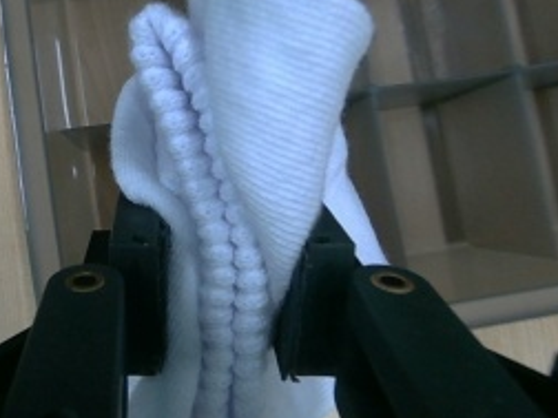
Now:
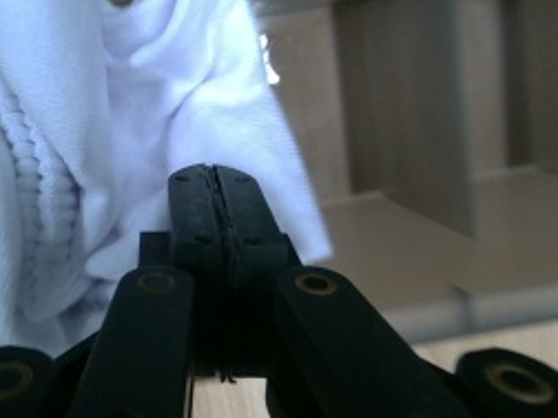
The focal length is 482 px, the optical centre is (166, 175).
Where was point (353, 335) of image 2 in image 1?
on the gripper
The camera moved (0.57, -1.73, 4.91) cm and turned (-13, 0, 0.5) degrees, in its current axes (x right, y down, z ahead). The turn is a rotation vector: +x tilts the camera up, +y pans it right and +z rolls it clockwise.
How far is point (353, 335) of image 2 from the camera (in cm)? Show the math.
Match in image 1: it moves with the camera, so can't triangulate
Depth by eye ≈ 6.1 cm
